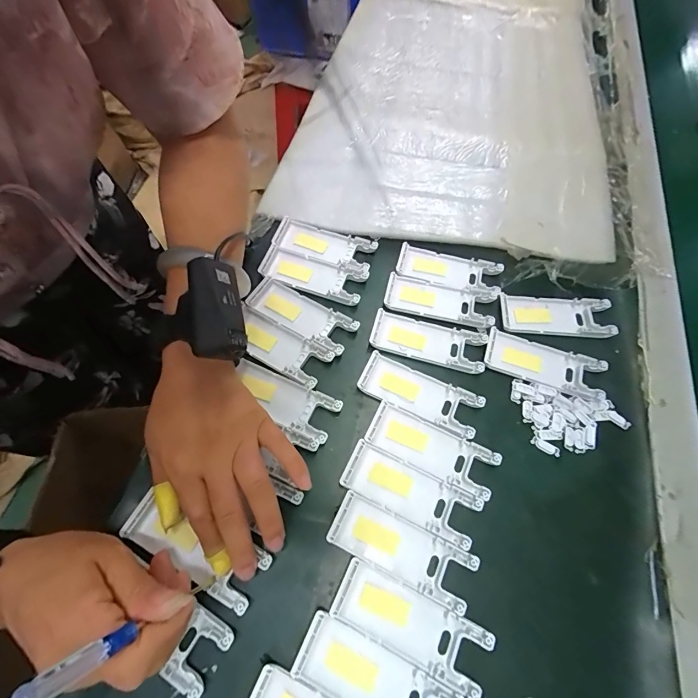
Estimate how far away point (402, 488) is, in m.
0.28
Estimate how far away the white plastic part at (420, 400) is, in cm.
32.0
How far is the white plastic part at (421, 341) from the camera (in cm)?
34.4
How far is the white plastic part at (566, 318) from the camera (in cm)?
35.8
